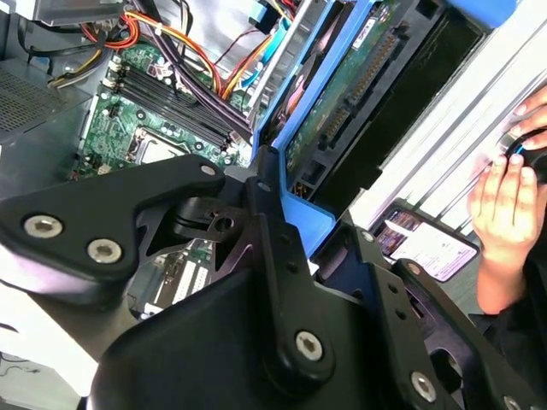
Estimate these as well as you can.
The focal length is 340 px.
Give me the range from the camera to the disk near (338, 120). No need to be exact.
118 millimeters
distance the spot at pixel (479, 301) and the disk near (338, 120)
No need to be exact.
586 millimeters
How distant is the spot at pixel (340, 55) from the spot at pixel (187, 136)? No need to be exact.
308 millimeters
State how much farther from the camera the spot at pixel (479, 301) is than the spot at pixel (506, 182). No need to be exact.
167 millimeters
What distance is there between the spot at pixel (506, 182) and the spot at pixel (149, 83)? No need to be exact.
427 millimeters
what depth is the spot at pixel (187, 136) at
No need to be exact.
406 millimeters
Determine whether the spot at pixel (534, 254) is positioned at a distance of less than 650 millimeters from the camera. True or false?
true
